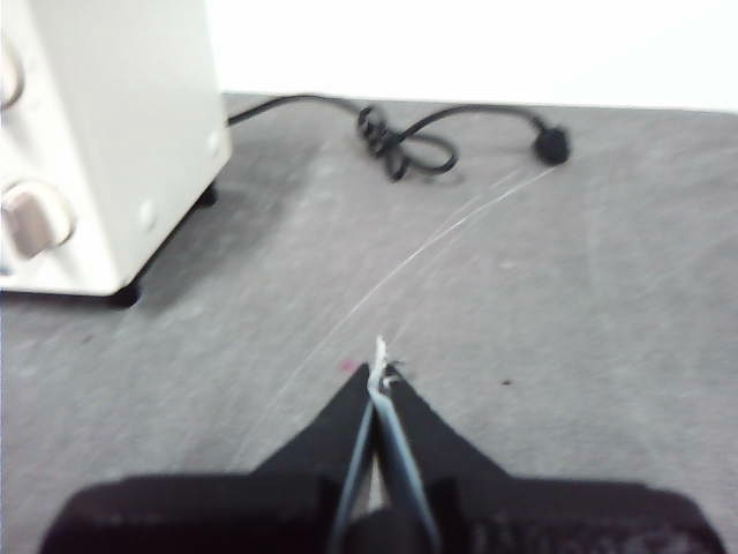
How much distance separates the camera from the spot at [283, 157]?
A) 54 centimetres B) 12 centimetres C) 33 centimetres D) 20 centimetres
A
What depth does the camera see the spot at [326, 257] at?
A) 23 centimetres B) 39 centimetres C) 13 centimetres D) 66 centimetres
B
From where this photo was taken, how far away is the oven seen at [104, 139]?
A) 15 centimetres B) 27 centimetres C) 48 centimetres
B
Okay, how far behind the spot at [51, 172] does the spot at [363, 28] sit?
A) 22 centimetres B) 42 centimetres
B
